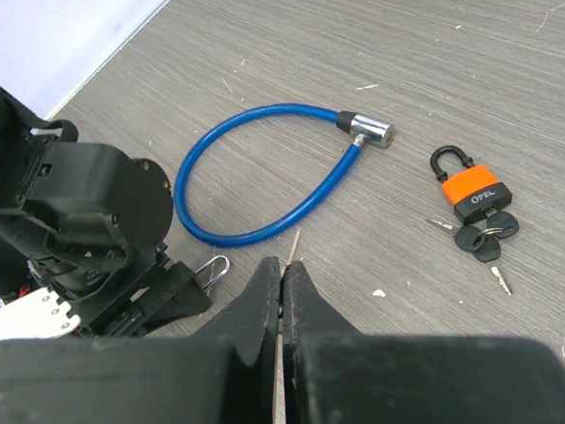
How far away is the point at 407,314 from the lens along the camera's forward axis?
0.355 meters

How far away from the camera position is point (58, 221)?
0.798 feet

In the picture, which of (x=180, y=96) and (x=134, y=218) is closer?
(x=134, y=218)

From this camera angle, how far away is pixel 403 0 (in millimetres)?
524

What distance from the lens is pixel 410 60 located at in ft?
1.564

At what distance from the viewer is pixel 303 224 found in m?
0.429

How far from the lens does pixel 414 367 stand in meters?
0.033

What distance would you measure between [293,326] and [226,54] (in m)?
0.571

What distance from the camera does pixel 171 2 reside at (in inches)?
27.87

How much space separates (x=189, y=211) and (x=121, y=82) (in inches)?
11.54

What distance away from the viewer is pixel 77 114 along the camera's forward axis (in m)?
0.655

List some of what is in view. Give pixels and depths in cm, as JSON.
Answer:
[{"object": "orange padlock", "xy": [470, 188], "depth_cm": 36.3}]

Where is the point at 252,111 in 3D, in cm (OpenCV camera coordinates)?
(-3.5, -12.1, 51.1)

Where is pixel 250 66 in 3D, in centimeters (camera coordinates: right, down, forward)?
(-4.2, -19.4, 56.6)

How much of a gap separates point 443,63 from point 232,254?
30.9 cm

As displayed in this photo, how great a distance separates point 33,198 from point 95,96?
0.494m

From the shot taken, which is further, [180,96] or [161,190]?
[180,96]

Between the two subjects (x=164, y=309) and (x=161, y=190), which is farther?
(x=164, y=309)
